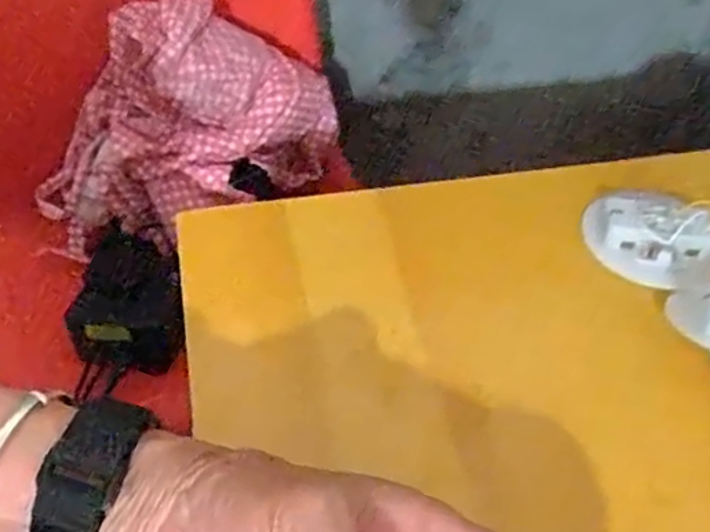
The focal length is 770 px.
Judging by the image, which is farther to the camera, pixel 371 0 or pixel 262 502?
pixel 371 0

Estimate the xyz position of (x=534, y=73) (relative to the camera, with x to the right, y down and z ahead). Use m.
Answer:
(0.207, -0.222, 0.896)

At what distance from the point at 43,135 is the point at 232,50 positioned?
0.177 meters

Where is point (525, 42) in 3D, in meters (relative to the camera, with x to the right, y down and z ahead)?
(0.186, -0.245, 0.846)

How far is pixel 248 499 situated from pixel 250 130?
38.6 centimetres

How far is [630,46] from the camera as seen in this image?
0.864 metres

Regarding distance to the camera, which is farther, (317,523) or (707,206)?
(707,206)

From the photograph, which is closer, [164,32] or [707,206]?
[707,206]

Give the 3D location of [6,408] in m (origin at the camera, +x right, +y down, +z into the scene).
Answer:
(-0.117, 0.048, 0.253)

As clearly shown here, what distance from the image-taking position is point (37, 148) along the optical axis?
607 mm

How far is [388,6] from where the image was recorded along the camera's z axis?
72.0cm

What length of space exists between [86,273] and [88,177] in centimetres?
9.2

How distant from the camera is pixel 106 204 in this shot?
577mm

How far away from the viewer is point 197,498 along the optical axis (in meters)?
0.229

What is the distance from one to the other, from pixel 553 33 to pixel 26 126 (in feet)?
1.820

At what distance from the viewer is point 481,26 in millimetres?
809

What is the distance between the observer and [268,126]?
572mm

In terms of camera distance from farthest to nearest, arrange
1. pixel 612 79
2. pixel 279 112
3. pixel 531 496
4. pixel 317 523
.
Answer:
pixel 612 79 → pixel 279 112 → pixel 531 496 → pixel 317 523

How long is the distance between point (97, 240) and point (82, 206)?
30 mm

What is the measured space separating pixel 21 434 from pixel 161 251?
353 millimetres

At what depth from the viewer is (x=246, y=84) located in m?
0.552

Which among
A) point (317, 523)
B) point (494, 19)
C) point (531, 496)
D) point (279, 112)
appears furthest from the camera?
point (494, 19)

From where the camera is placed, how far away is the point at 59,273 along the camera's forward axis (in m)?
0.617
